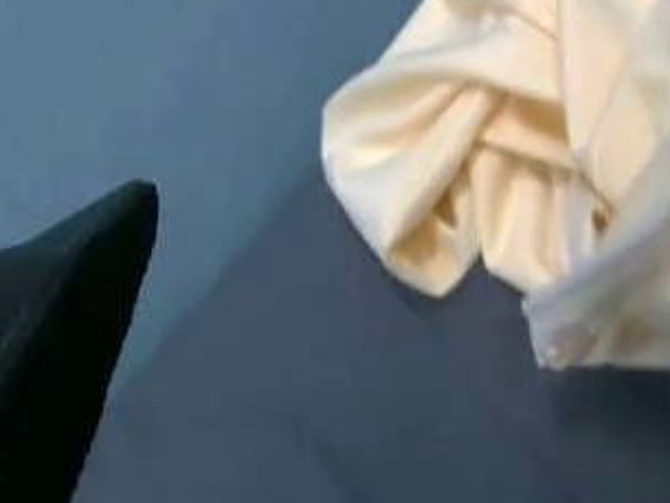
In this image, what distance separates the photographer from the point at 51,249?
0.099 m

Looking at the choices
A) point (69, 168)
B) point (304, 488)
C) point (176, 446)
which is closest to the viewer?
point (304, 488)

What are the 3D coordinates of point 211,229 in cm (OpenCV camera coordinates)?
(-9.4, -1.3, 55.3)

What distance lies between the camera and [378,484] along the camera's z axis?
32.0cm

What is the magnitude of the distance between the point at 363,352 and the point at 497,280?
7.6cm

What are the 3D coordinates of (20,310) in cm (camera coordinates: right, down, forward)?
(-3.8, 0.5, 8.9)

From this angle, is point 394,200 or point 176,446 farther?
point 176,446

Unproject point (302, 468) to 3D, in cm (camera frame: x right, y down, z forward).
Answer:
(-1.6, 7.9, 35.4)

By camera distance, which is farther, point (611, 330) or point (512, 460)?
point (512, 460)

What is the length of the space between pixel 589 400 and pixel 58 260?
0.236 m

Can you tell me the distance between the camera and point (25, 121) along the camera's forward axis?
18.99 inches

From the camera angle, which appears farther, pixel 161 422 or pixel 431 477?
pixel 161 422

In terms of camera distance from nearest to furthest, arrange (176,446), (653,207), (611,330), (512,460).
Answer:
(653,207)
(611,330)
(512,460)
(176,446)

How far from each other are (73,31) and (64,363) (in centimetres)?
42.6

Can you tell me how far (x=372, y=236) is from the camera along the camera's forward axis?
34.3 centimetres

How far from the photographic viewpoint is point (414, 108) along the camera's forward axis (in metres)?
0.348

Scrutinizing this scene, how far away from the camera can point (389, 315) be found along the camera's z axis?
0.374 meters

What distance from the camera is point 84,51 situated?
1.589 ft

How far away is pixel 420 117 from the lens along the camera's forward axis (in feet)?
1.122

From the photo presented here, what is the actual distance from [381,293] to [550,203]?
0.364 ft

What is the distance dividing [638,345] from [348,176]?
188 mm

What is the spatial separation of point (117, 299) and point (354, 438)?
245 millimetres

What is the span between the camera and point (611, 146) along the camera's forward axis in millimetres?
256
